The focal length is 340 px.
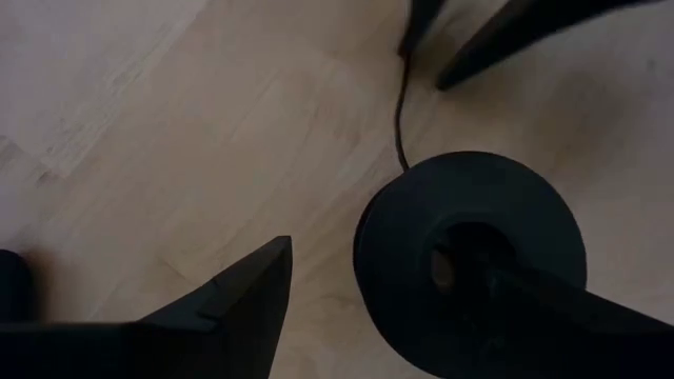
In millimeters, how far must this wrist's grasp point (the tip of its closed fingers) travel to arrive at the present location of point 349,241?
25

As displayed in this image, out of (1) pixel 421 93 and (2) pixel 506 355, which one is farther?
(1) pixel 421 93

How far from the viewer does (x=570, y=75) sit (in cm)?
14.1

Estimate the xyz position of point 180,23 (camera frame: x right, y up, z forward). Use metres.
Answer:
(-0.067, 0.071, 0.142)

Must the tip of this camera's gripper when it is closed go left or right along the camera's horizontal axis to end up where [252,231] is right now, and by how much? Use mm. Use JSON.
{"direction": "left", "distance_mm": 44}

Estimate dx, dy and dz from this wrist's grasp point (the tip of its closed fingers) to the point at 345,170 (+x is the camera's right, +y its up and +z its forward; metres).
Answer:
(-0.007, 0.028, 0.027)

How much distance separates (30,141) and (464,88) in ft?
0.58

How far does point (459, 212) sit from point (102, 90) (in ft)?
0.48

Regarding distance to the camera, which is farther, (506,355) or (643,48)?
(643,48)

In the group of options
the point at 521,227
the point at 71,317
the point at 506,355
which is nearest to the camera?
the point at 506,355

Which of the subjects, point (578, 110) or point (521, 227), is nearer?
point (521, 227)

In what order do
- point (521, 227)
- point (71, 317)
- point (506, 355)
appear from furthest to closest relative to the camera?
point (71, 317) → point (521, 227) → point (506, 355)

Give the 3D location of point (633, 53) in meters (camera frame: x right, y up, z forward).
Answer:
(0.124, 0.059, 0.142)

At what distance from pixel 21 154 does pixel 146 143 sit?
0.05 meters

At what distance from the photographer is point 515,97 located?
0.14 metres

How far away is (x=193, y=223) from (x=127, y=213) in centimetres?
2.6

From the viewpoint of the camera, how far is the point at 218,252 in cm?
13.3

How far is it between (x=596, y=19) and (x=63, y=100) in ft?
0.74

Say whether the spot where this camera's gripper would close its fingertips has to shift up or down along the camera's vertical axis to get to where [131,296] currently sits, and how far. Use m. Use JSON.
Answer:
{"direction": "down", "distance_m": 0.021}

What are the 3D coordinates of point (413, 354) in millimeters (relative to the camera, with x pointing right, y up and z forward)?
(22, -47, 99)

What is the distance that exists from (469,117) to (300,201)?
77 mm

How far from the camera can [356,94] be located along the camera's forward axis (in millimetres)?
139

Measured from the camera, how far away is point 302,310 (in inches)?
5.16

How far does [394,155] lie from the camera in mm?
137

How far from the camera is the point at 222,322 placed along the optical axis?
0.192 feet

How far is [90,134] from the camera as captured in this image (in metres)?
0.14

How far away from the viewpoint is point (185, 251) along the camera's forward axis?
0.435ft
